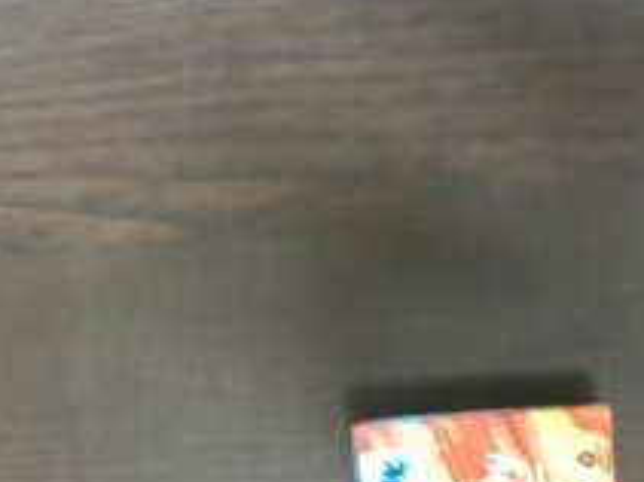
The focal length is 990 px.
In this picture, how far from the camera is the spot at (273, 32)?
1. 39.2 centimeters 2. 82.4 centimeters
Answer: 1. 39.2 centimeters
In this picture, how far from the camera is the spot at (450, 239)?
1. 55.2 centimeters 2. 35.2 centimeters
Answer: 2. 35.2 centimeters
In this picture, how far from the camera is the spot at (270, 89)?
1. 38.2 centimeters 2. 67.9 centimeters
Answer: 1. 38.2 centimeters
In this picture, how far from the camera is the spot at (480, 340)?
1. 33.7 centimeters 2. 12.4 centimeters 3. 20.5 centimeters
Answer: 1. 33.7 centimeters
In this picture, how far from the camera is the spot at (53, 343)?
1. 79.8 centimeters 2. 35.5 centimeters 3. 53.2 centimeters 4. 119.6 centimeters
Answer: 2. 35.5 centimeters
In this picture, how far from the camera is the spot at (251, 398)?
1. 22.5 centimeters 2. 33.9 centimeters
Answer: 2. 33.9 centimeters
